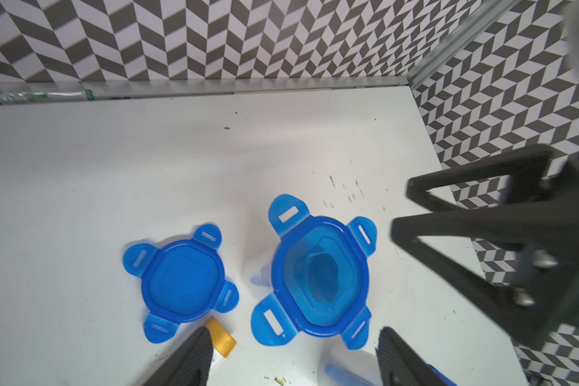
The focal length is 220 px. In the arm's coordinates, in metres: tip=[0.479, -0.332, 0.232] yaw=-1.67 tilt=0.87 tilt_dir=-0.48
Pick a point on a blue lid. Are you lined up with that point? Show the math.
Blue lid: at (184, 286)
Spot straight below the gripper: (216, 302)
Error right in the image ≈ -0.037 m
Error up in the image ≈ 0.017 m
Image right, in the arm's axes = (cos(yaw), sin(yaw)) = (cos(-1.67), sin(-1.67)) = (-0.099, -0.995)
Image up, in the arm's axes = (-sin(yaw), cos(yaw)) = (0.995, -0.099)
Move = error right × image right + error up × image up = -0.037 × (-0.099, -0.995) + 0.017 × (0.995, -0.099) = (0.021, 0.035) m
Goal = tip + move = (0.479, -0.332) + (0.021, 0.035) = (0.500, -0.297) m
Distance to move = √(0.021² + 0.035²) = 0.041 m
Lined up (within 0.02 m)? 0.041 ≥ 0.02, so no
